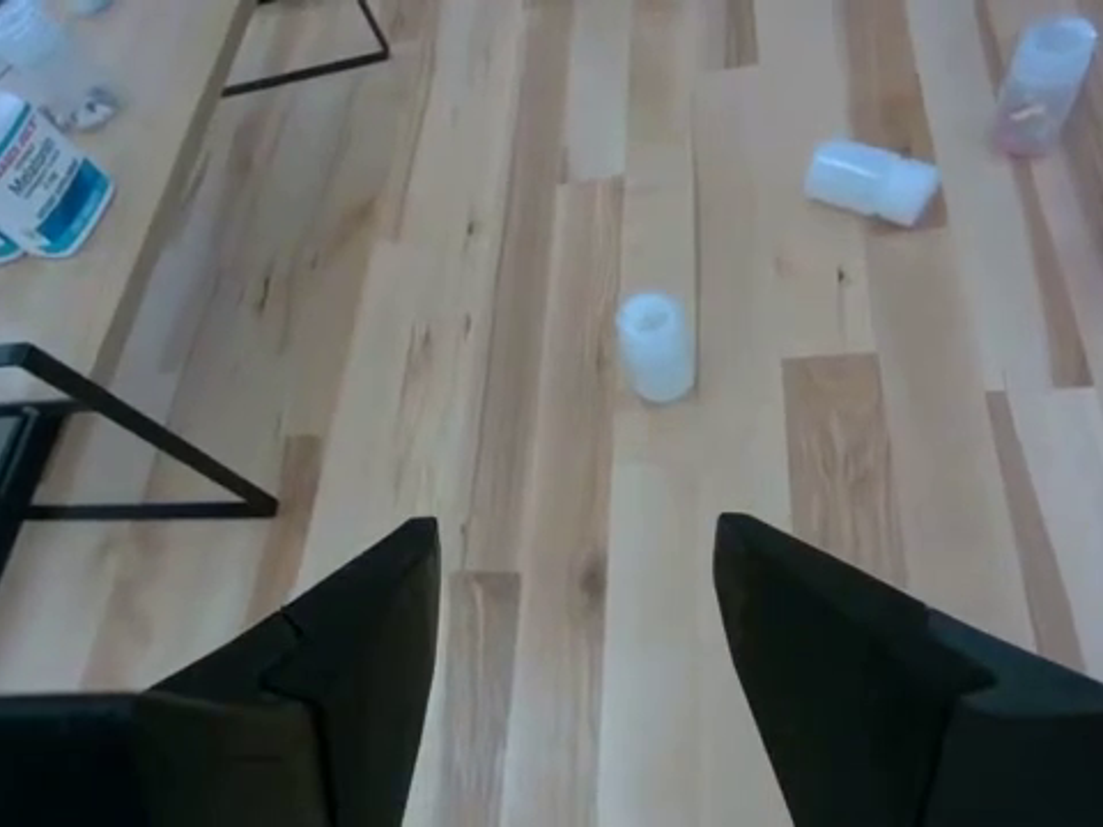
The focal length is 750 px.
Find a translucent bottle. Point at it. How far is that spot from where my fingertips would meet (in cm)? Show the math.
Where the fingertips would meet: pixel (577, 552), depth ≈ 11.0 cm
Translucent bottle: pixel (1039, 90), depth ≈ 36.7 cm
Forward = object depth - fingertip depth = 36.7 - 11.0 = 25.7 cm
Right of the fingertips ≈ 25.5 cm
Down from the fingertips ≈ -18.4 cm
Straight-line distance = √(forward² + right² + down²) = √(25.7² + 25.5² + (-18.4)²) = 40.6 cm
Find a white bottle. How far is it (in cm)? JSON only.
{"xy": [3, 161], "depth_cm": 32.8}
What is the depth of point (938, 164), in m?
0.415
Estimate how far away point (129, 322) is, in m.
0.350
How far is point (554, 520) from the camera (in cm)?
38.9
